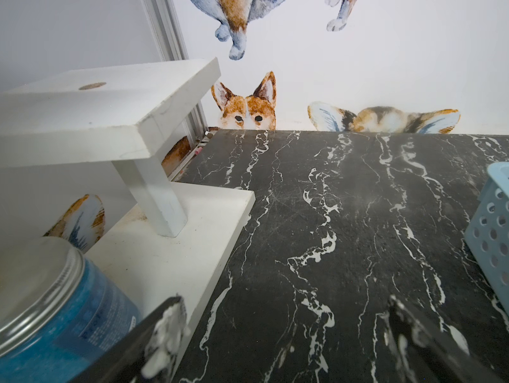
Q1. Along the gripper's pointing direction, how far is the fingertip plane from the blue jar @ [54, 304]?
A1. 0.8 cm

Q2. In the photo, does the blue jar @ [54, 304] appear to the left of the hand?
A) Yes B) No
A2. A

